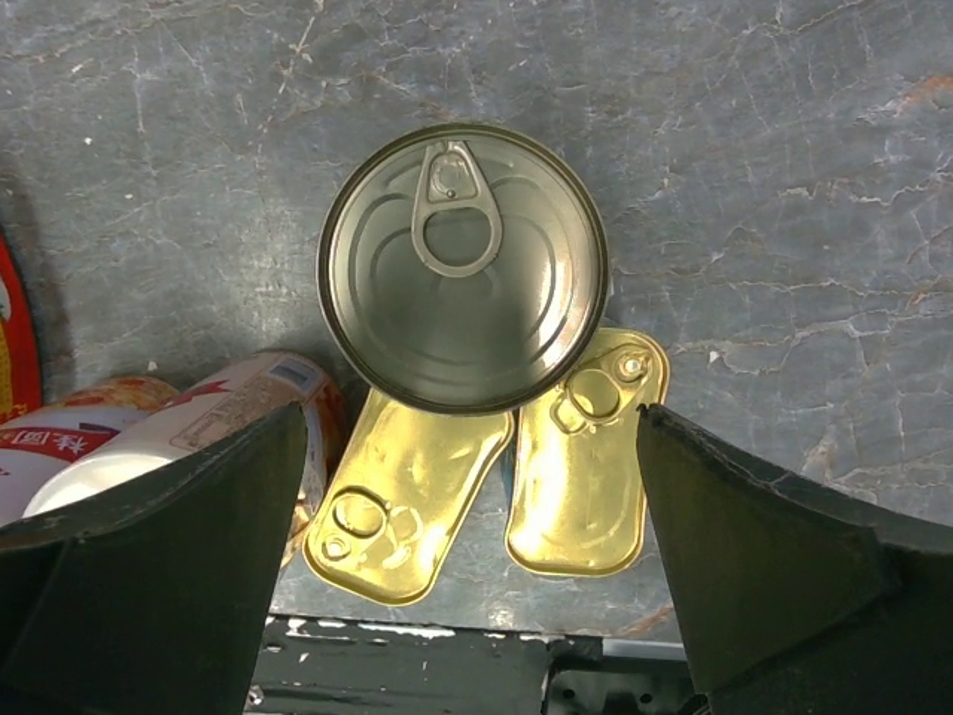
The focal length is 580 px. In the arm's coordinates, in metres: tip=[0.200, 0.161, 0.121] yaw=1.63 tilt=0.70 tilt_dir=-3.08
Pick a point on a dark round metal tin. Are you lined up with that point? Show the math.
Dark round metal tin: pixel (454, 334)
Going straight down, the gripper lands at: (469, 418)
Offset right in the picture ≈ -0.004 m
Offset up in the picture ≈ 0.022 m
Picture right, in the arm's axes = (cos(yaw), sin(yaw)) = (cos(1.63), sin(1.63)) = (-0.059, 0.998)
Picture up, in the arm's axes = (-sin(yaw), cos(yaw)) = (-0.998, -0.059)
Move = offset right × picture right + offset up × picture up = -0.004 × (-0.059, 0.998) + 0.022 × (-0.998, -0.059) = (-0.022, -0.005) m
New position = tip + move = (0.200, 0.161) + (-0.022, -0.005) = (0.178, 0.156) m
Distance to move = √((-0.022)² + (-0.005)²) = 0.023 m
Lined up (within 0.02 m)? 0.023 ≥ 0.02, so no
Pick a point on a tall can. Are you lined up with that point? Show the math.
Tall can: pixel (51, 438)
Going straight down, the gripper lands at: (469, 418)
Offset right in the picture ≈ -0.137 m
Offset up in the picture ≈ -0.016 m
Picture right, in the arm's axes = (cos(yaw), sin(yaw)) = (cos(1.63), sin(1.63)) = (-0.059, 0.998)
Picture up, in the arm's axes = (-sin(yaw), cos(yaw)) = (-0.998, -0.059)
Move = offset right × picture right + offset up × picture up = -0.137 × (-0.059, 0.998) + (-0.016) × (-0.998, -0.059) = (0.024, -0.136) m
New position = tip + move = (0.200, 0.161) + (0.024, -0.136) = (0.224, 0.025) m
Distance to move = √(0.024² + (-0.136)²) = 0.138 m
Lined up (within 0.02 m)? 0.138 ≥ 0.02, so no
